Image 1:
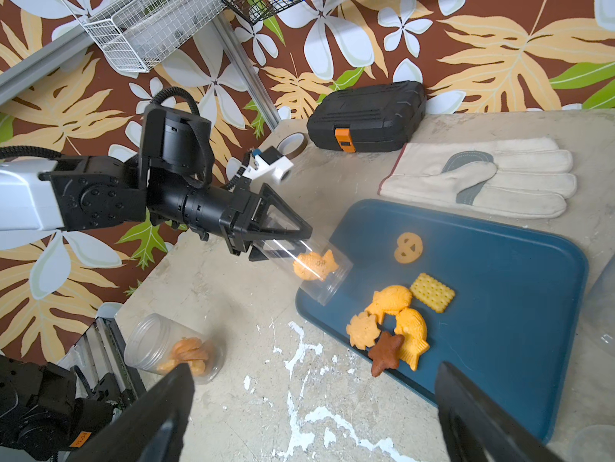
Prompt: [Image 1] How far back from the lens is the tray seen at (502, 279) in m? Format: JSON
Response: {"result_m": 0.300}

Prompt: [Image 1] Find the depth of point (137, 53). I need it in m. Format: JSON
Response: {"result_m": 0.464}

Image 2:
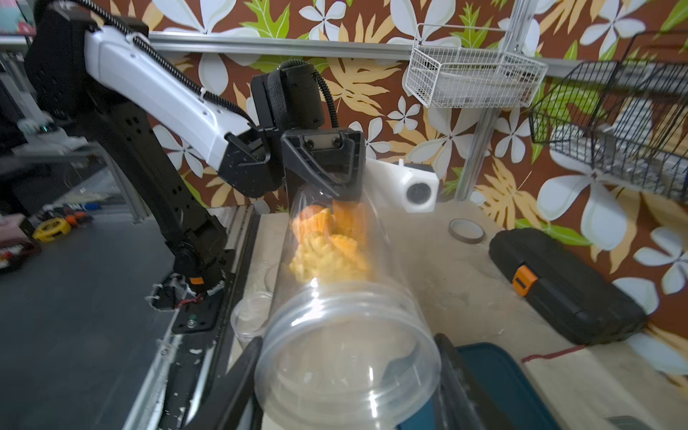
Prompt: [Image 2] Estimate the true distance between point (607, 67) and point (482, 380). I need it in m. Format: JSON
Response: {"result_m": 0.532}

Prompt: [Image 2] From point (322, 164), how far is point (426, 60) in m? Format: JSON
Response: {"result_m": 0.487}

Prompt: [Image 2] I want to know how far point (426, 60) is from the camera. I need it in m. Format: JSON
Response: {"result_m": 0.532}

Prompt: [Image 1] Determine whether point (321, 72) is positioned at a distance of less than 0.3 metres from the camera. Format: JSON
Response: {"result": false}

